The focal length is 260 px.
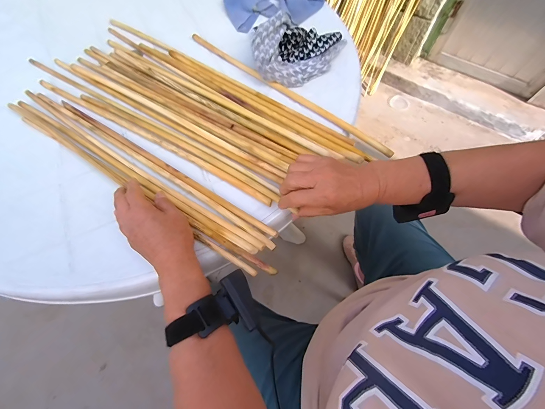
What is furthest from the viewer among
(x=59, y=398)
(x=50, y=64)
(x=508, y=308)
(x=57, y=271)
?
(x=59, y=398)

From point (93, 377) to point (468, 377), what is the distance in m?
1.160

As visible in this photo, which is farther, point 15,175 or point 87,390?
point 87,390

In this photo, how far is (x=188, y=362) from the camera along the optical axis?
247 millimetres

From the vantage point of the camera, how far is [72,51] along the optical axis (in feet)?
1.680

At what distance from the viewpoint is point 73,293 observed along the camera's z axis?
337 mm

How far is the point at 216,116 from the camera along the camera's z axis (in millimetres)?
432

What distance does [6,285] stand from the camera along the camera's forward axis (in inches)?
13.12

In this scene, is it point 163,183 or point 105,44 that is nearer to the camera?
point 163,183

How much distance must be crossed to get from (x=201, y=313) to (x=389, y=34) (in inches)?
59.18

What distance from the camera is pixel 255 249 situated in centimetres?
34.6

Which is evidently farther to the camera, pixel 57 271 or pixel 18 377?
pixel 18 377

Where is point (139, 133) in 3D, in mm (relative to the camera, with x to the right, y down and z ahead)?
(-217, -116, 426)

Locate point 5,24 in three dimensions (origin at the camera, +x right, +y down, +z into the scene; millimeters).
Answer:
(-536, -361, 525)

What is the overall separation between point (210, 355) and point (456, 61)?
163.0 centimetres

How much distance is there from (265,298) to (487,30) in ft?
4.862

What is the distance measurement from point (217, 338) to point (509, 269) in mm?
278

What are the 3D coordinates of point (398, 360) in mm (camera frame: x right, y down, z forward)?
(103, 128, 215)

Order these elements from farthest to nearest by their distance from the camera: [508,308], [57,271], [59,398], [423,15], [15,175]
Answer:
[423,15] → [59,398] → [15,175] → [57,271] → [508,308]

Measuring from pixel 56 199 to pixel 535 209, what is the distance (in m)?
0.619

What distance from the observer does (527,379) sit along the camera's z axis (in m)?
0.163

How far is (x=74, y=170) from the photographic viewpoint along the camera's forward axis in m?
0.412

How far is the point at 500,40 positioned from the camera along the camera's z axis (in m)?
1.122
